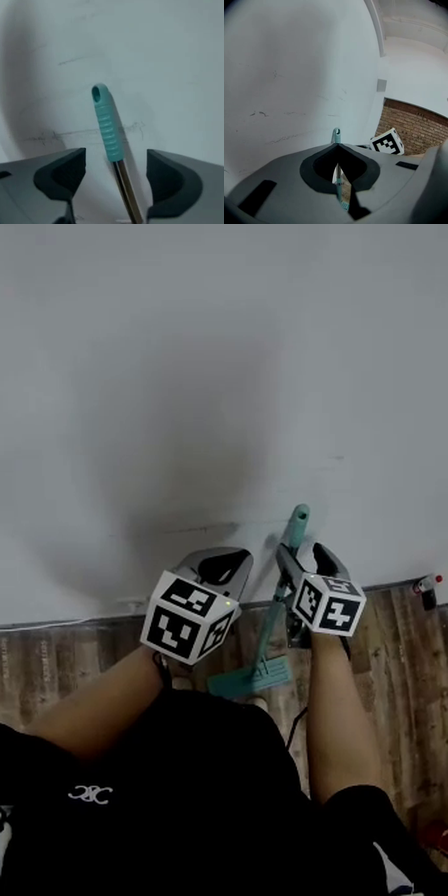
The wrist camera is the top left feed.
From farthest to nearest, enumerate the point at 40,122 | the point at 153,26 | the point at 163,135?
the point at 40,122
the point at 163,135
the point at 153,26

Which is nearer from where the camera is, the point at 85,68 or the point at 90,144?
the point at 85,68

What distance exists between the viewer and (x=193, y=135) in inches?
5.05

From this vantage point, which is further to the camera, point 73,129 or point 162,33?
point 73,129

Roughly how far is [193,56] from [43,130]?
11.12 inches

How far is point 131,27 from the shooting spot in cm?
9.0

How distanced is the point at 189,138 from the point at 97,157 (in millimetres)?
163

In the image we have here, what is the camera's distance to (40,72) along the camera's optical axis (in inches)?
4.90

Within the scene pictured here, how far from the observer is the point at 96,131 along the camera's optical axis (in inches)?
5.66

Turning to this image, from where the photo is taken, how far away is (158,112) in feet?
0.406

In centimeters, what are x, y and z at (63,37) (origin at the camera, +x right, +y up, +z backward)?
(-7.4, 10.8, -10.3)

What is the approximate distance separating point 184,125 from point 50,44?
0.248 m

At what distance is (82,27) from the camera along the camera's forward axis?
9.6cm

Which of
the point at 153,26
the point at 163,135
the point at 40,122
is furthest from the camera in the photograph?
the point at 40,122

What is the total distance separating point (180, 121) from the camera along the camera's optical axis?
0.124 metres

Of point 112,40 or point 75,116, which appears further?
point 75,116

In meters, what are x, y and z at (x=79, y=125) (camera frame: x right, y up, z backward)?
(-0.051, -0.023, -0.145)

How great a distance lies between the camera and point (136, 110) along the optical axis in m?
0.126

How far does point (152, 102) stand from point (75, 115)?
115 millimetres

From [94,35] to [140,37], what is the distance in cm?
6.2

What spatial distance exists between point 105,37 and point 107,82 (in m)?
0.060

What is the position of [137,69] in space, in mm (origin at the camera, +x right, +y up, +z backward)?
(33, 55, -108)

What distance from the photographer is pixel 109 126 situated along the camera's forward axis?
0.358 ft
